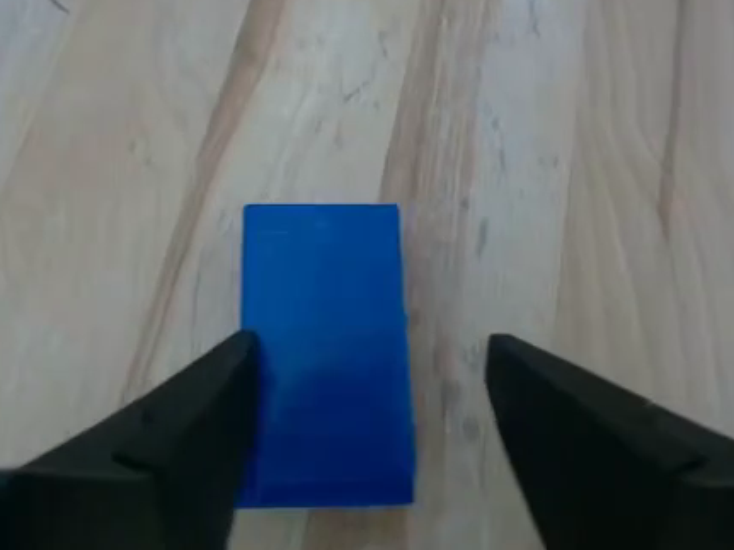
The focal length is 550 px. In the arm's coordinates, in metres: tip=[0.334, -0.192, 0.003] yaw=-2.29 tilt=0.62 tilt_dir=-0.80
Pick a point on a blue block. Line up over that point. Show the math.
Blue block: at (327, 353)
Spot straight below the gripper: (370, 352)
Gap right in the image ~ -0.009 m
Gap up in the image ~ -0.002 m
Image right, in the arm's axes = (cos(yaw), sin(yaw)) = (cos(-2.29), sin(-2.29)) = (-0.659, -0.752)
Image up, in the arm's axes = (-sin(yaw), cos(yaw)) = (0.752, -0.659)
Move = gap right * image right + gap up * image up = -0.009 * (-0.659, -0.752) + (-0.002) * (0.752, -0.659) = (0.004, 0.008) m
New position = tip + move = (0.334, -0.192) + (0.004, 0.008) = (0.338, -0.184) m
Length of the move = sqrt(0.004**2 + 0.008**2) = 0.009 m
Lined up already (within 0.02 m)? 0.009 < 0.02, so yes
